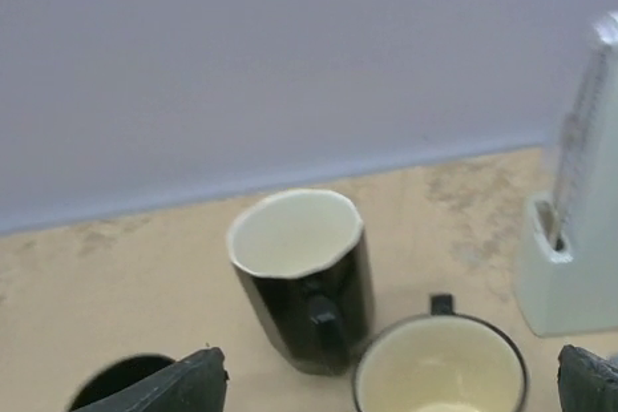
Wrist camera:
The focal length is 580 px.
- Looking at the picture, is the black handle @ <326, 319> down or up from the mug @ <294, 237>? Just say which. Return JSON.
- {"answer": "down"}
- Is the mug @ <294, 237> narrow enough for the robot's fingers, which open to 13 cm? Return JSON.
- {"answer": true}
